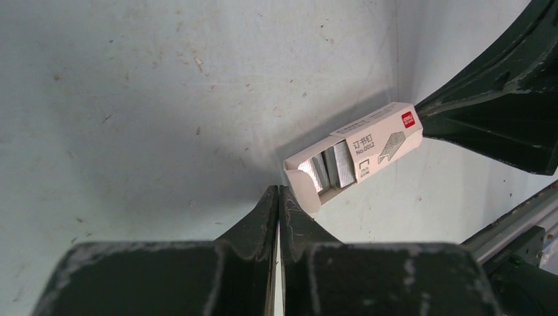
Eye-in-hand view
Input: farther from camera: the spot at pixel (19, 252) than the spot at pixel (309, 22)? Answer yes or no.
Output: No
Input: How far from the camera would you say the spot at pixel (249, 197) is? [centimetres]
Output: About 14.6 centimetres
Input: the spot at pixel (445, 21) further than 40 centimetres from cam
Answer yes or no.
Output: No
